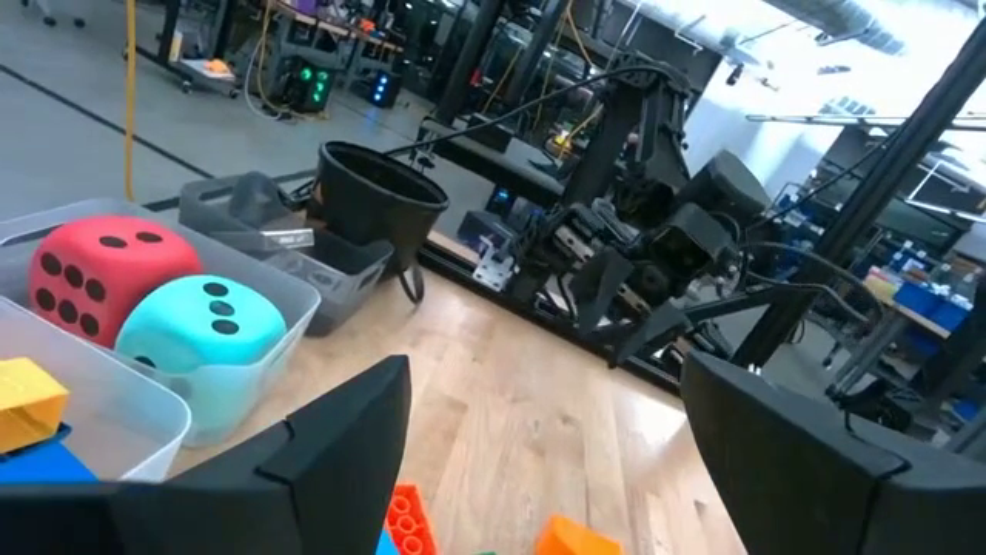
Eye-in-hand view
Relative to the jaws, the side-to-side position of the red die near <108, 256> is 11 in to the left.
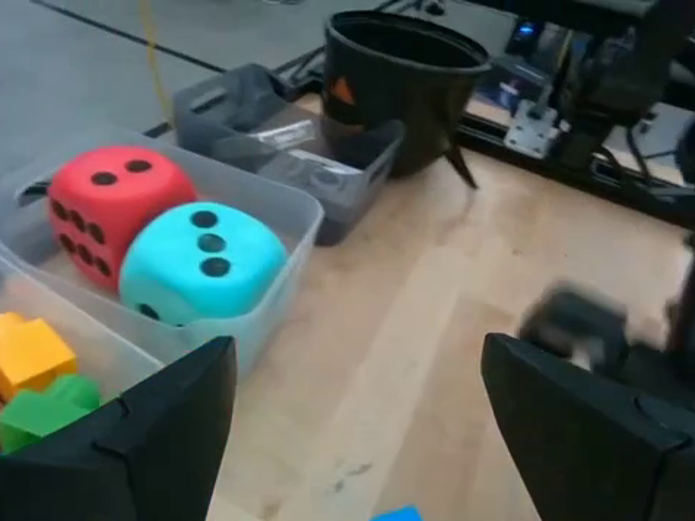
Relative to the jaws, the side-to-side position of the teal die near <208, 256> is 3 in to the left.
